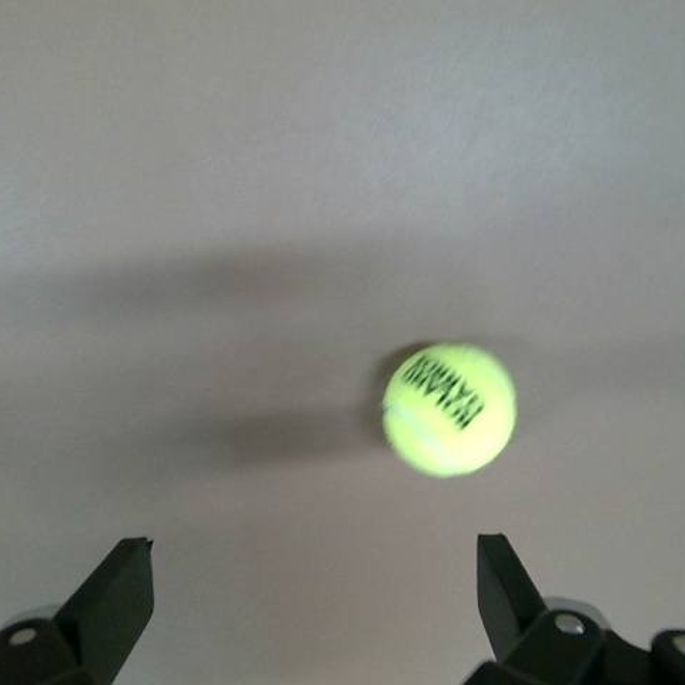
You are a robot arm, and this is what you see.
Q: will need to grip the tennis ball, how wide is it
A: 6.6 cm
